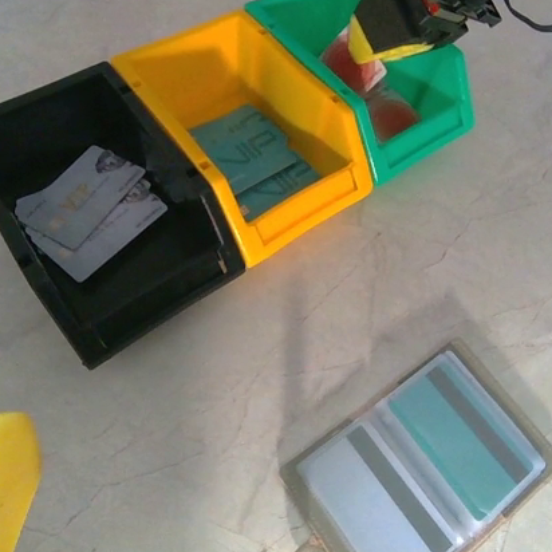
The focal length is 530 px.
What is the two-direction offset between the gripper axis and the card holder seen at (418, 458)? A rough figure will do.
Right 8 cm, then down 20 cm
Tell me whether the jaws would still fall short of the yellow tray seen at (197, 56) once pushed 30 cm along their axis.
Yes
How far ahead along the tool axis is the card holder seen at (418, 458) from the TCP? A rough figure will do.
Around 17 cm
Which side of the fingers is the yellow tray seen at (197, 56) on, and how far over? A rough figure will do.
Left 8 cm
